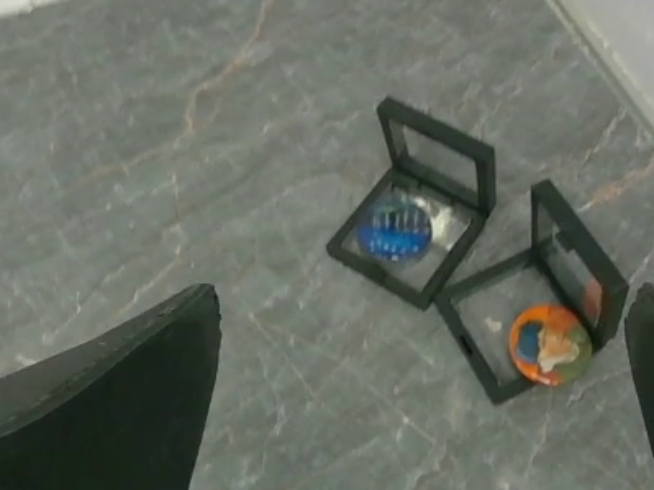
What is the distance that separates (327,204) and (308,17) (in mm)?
168

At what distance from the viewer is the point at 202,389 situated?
5.65 inches

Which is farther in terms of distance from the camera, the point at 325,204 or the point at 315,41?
the point at 315,41

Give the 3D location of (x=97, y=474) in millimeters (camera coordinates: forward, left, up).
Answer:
(101, 30, -30)

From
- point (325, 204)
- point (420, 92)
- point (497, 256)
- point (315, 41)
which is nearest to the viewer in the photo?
point (497, 256)

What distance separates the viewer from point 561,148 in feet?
1.439

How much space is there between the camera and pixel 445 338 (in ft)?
1.267

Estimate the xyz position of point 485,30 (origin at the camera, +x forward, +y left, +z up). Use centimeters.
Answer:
(49.9, -11.6, 15.6)

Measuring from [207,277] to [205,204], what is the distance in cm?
5.3

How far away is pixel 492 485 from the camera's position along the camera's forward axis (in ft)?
1.131

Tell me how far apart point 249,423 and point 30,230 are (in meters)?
0.192

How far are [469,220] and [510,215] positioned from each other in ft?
0.088

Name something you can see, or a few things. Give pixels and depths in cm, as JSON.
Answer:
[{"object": "open black case", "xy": [436, 130], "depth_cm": 36.5}]

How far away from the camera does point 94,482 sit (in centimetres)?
10.0

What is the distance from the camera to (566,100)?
45.7cm

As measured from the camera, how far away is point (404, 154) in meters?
0.425

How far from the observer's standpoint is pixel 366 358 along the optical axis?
0.387 m

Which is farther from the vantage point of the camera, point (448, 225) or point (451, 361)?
point (448, 225)
